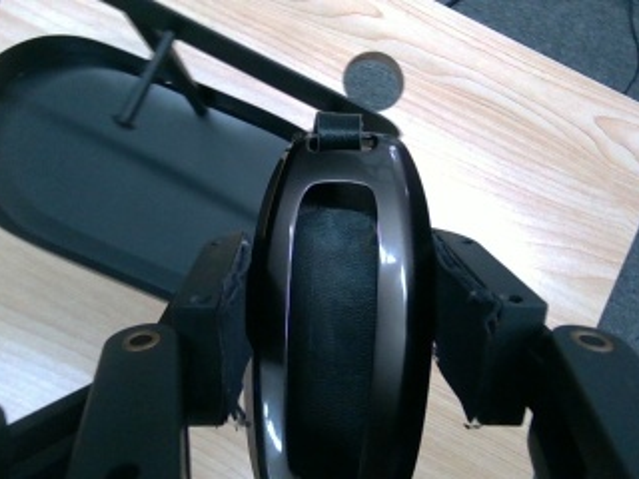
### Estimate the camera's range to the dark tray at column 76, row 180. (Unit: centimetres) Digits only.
32

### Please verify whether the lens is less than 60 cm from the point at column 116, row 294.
yep

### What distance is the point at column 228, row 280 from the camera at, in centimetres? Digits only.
8

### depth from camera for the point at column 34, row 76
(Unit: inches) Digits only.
13

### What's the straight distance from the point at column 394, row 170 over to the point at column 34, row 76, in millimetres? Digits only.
350

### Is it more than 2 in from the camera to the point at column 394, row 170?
yep

